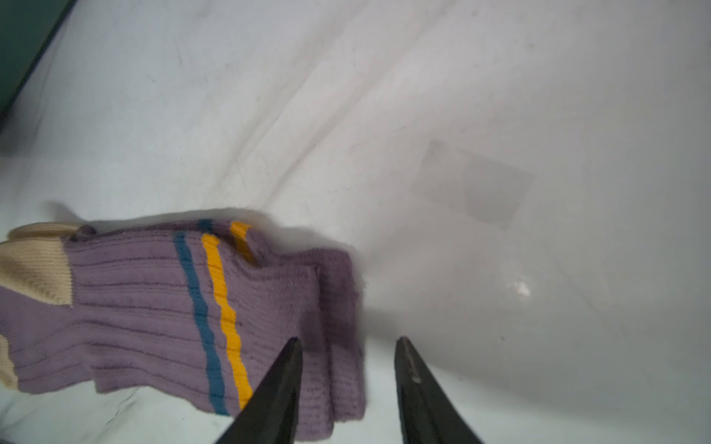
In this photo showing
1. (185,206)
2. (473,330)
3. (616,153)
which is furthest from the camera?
(185,206)

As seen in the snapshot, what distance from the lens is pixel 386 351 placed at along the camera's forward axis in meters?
0.093

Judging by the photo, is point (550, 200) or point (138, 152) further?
point (138, 152)

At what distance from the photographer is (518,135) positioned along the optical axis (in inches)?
2.61

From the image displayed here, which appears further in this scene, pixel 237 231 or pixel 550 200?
pixel 237 231

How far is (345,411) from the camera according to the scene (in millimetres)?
98

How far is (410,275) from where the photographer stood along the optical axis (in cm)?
8.4

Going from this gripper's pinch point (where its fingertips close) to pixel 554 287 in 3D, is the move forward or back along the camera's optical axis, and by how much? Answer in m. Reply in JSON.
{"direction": "back", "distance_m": 0.023}

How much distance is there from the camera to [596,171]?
0.063 metres

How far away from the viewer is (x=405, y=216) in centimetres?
8.0

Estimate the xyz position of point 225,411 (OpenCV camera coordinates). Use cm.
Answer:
(-6.0, 9.3, 12.3)

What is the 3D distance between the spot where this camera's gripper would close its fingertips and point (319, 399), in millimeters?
20

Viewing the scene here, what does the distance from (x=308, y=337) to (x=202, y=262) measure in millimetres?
54

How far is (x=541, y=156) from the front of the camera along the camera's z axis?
66 millimetres

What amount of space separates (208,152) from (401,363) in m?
0.101

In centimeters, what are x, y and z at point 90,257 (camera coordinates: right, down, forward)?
(-13.2, 2.3, 12.8)

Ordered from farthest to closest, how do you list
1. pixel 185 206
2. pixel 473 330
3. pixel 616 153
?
pixel 185 206 > pixel 473 330 > pixel 616 153

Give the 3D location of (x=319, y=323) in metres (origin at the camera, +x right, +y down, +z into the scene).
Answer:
(-0.010, 0.039, 0.091)

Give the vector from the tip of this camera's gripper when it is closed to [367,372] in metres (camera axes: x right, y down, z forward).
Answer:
(0.009, 0.009, 0.003)

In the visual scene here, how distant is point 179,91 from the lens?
95 millimetres

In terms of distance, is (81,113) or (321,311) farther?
(81,113)

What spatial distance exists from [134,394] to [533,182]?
0.745 ft

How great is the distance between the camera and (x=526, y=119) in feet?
0.213

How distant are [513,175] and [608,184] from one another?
21 millimetres

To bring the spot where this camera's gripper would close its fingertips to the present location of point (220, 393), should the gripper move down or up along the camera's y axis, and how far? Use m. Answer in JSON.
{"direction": "down", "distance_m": 0.035}

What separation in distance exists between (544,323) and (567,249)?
2.3cm
